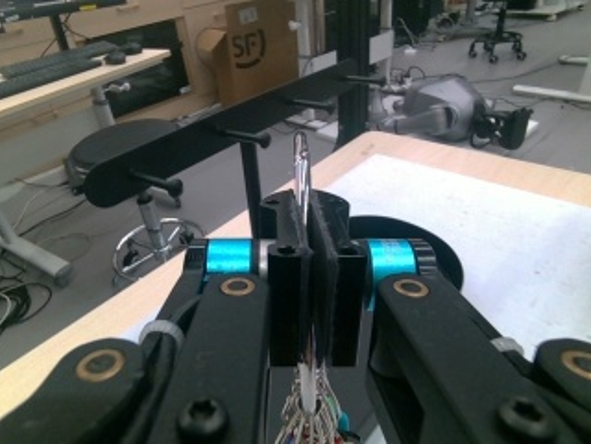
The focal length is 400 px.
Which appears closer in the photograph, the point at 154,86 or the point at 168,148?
the point at 168,148

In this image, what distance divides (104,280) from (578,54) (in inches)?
128.85

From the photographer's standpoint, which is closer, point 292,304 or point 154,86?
point 292,304

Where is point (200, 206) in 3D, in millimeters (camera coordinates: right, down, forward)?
(-429, -70, 1776)

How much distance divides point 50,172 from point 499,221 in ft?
7.730

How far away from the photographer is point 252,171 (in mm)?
296

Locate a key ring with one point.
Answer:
(300, 171)

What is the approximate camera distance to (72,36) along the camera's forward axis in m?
1.939

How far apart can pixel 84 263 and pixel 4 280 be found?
294 mm

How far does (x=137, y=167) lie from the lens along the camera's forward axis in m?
0.213

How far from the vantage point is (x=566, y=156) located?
5.945ft

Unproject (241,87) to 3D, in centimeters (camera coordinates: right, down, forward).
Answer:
(-33.5, -81.4, 241.9)

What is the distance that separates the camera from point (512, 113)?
5.524 ft

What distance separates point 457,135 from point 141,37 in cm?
178.6

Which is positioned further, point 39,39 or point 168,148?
point 39,39

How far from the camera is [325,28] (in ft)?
7.286

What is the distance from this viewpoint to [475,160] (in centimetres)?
60.4

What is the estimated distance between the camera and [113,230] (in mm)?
1672
